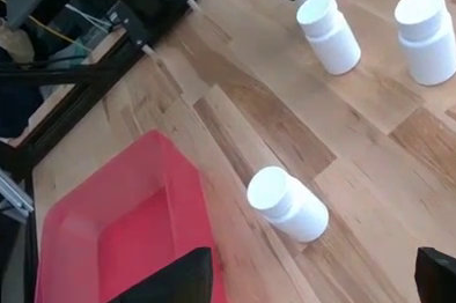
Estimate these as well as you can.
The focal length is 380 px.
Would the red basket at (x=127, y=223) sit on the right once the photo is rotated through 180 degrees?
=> yes
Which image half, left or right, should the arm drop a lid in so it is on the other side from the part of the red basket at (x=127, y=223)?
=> right
